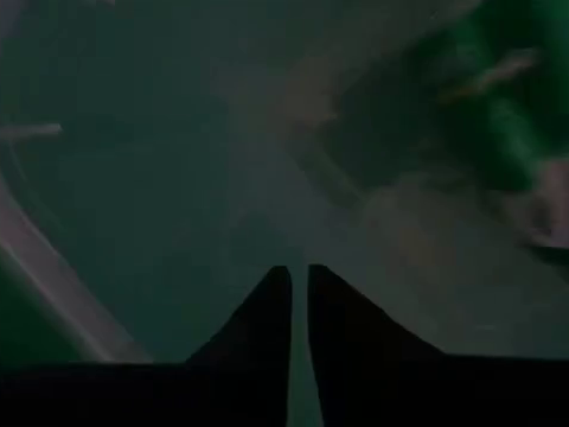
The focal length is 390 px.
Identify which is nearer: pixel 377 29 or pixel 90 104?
pixel 377 29

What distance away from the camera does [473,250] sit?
0.204m

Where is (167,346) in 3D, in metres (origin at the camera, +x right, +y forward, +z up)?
(-0.080, 0.259, -0.091)

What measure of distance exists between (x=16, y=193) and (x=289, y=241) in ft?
0.629

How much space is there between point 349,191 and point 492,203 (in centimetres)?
6.8

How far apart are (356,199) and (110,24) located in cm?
16.7

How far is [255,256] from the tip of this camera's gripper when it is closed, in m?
0.120

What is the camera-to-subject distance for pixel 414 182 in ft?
0.659

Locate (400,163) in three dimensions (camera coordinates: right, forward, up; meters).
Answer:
(0.057, 0.199, 0.025)

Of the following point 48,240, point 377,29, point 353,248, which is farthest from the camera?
point 48,240

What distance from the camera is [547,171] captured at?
0.613ft

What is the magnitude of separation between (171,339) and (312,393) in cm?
9.9

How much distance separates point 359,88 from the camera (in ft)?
0.635

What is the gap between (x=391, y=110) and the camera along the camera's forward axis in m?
0.193

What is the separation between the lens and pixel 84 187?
0.238 metres

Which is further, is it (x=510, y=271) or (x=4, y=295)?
(x=4, y=295)

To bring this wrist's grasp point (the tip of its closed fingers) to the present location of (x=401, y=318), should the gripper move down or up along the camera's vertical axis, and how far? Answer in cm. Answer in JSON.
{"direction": "down", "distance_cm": 3.9}

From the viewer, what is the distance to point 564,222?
19.2 centimetres

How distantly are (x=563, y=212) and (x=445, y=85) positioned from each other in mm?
80

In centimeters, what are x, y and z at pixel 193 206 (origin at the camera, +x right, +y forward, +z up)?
(-5.4, 22.7, 0.4)

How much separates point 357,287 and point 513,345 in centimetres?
8.4

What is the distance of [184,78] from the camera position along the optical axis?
0.209 meters

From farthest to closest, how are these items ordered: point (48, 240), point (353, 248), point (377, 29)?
point (48, 240)
point (353, 248)
point (377, 29)

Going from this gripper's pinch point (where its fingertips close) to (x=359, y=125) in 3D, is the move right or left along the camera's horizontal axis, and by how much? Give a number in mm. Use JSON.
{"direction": "right", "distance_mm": 37}

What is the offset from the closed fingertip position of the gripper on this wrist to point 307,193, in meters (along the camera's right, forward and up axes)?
(0.012, 0.103, 0.029)

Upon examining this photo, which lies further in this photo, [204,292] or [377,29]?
[204,292]

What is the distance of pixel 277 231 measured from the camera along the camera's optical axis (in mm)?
222
